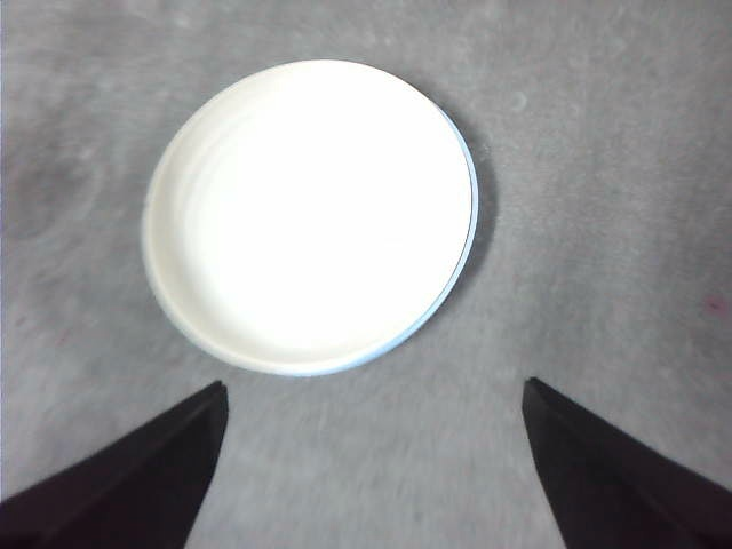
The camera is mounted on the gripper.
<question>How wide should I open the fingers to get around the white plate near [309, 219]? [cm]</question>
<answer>roughly 21.1cm</answer>
